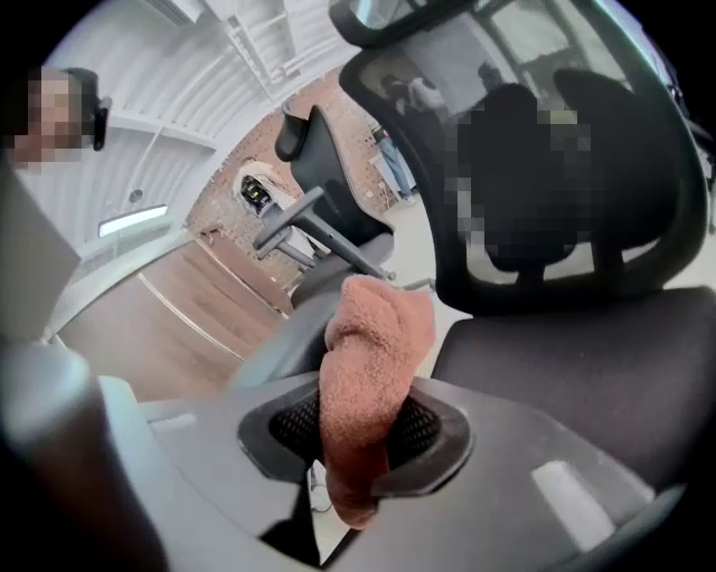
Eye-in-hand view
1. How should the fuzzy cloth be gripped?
Pinch a fold and lift gently.
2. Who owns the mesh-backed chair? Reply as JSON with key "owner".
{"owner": "can't tell from the photo"}
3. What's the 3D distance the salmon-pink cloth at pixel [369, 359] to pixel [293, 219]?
0.421 meters
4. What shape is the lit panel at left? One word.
Rectangular
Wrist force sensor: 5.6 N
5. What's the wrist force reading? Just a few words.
5.6 N
